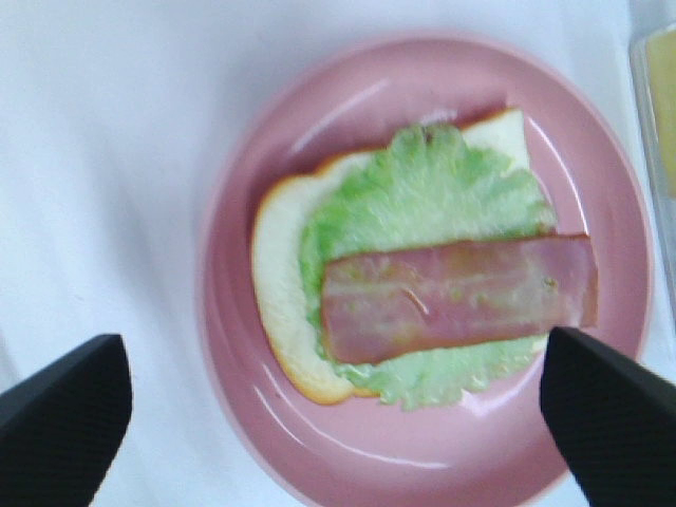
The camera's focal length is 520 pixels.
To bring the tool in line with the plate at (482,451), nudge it right.
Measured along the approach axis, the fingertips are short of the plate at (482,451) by 9.6 centimetres.
